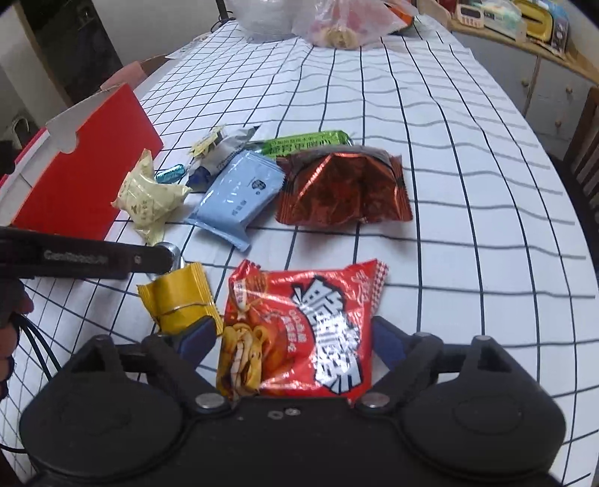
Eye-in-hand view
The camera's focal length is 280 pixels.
For the red snack bag at (x=296, y=335) versus the pale blue packet at (x=252, y=178) in the camera frame, the vertical direction is down.
Considering only the image's vertical axis, the way the green snack packet at (x=275, y=147) lies from the red snack bag at (x=296, y=335) is up.
Considering only the image's vertical axis, the way the red snack bag at (x=296, y=335) lies from the copper-red foil snack packet at (x=333, y=185) is down.
toward the red snack bag at (x=296, y=335), the camera-relative depth direction for the pale blue packet at (x=252, y=178): closer
the depth move for the red snack bag at (x=296, y=335) to reach the green snack packet at (x=275, y=147), relative to the camera, is farther
